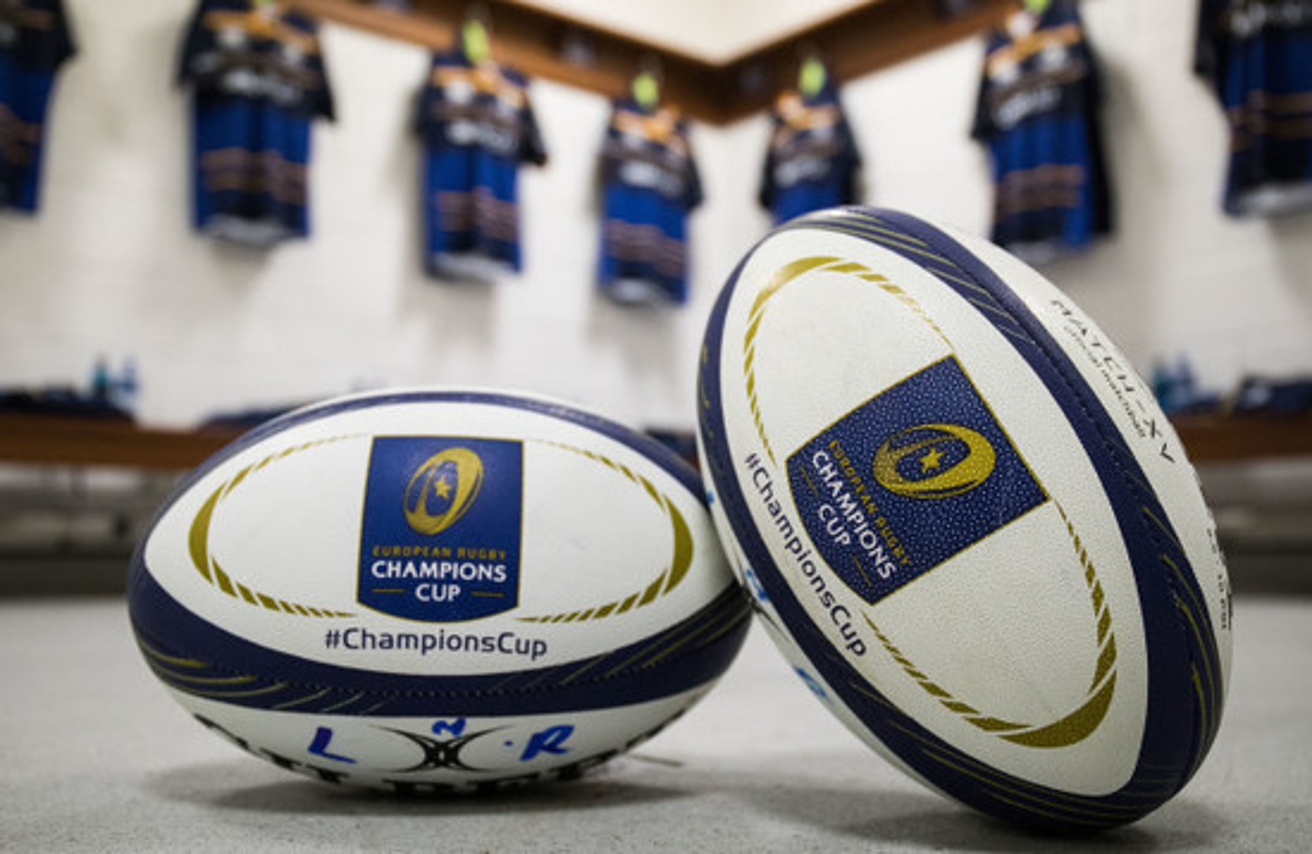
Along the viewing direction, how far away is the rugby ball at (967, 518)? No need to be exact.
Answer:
About 28 in.
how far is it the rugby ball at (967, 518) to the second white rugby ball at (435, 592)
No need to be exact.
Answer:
About 9 in.
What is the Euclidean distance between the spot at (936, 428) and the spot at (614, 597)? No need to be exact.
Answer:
About 7 in.
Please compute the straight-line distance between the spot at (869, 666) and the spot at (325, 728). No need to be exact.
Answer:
About 10 in.
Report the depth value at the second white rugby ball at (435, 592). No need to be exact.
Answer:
About 30 in.
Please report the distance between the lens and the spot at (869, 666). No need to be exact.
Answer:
About 29 in.
